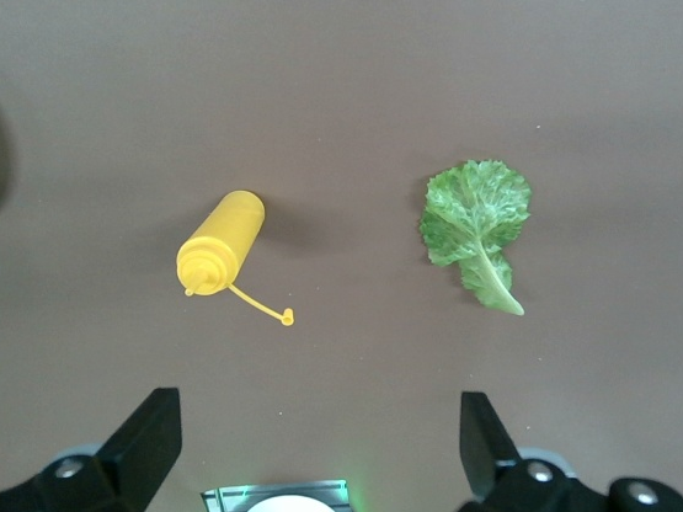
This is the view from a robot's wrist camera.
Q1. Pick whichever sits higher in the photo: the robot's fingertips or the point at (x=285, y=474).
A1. the robot's fingertips

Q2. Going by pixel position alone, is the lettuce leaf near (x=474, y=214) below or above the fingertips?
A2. above

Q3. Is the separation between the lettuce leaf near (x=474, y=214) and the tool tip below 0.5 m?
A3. yes

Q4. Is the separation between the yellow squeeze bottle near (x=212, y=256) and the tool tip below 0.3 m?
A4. yes

